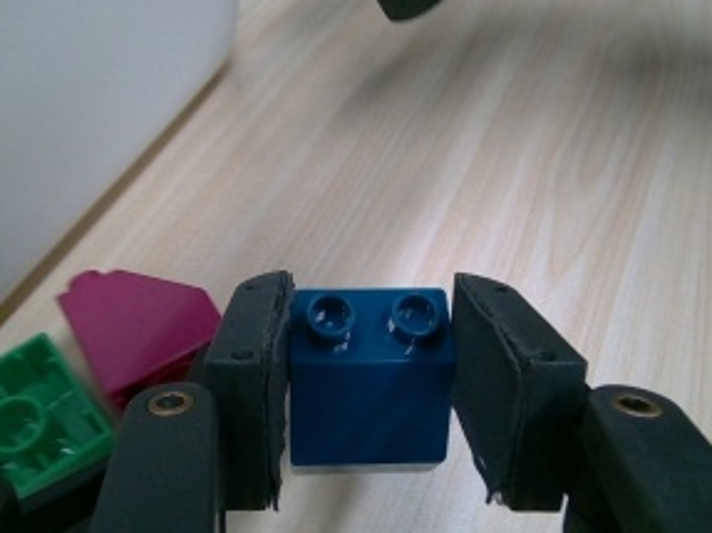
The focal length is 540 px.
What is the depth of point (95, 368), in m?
0.12
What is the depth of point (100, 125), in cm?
14.8
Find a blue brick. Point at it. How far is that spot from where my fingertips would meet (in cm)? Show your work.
Where the fingertips would meet: at (373, 328), depth ≈ 11.4 cm
Blue brick: at (373, 348), depth ≈ 9.1 cm
Ahead = object depth - fingertip depth = 9.1 - 11.4 = -2.3 cm
Right of the fingertips ≈ -0.2 cm
Down from the fingertips ≈ 0.2 cm
Total distance = √(ahead² + right² + down²) = √((-2.3)² + (-0.2)² + 0.2²) = 2.3 cm
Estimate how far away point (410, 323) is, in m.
0.09
